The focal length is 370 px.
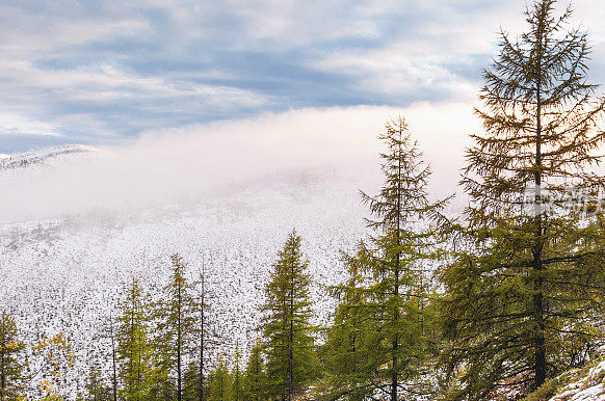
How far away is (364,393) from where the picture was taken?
1568cm

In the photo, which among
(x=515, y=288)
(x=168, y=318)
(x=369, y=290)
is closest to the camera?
(x=515, y=288)

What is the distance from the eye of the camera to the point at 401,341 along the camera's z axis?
1491 centimetres

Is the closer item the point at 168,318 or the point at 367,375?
the point at 367,375

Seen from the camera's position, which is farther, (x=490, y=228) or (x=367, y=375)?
(x=367, y=375)

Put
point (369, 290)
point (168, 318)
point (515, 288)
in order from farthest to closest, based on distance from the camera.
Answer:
point (168, 318) → point (369, 290) → point (515, 288)

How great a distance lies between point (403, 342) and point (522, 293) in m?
6.72

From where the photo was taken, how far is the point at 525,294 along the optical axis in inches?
372

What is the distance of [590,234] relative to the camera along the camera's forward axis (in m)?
9.10

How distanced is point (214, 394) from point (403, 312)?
44.3 m

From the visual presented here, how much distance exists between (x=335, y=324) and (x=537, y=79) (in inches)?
562

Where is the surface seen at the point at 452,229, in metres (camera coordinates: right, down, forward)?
(4.27, 0.82, 10.14)

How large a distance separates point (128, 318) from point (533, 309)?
77.8ft

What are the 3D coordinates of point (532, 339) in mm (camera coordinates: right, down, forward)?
(6636, 4004, 10084)

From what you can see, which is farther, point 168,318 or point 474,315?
point 168,318

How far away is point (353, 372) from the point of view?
52.4ft

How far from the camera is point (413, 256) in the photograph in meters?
15.1

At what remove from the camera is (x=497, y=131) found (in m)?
10.2

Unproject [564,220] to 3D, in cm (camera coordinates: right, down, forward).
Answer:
(697, 55, 921)

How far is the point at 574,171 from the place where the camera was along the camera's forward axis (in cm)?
940

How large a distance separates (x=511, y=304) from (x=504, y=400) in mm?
4791

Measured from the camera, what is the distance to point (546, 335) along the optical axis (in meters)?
9.33

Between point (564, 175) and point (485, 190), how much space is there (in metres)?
2.07
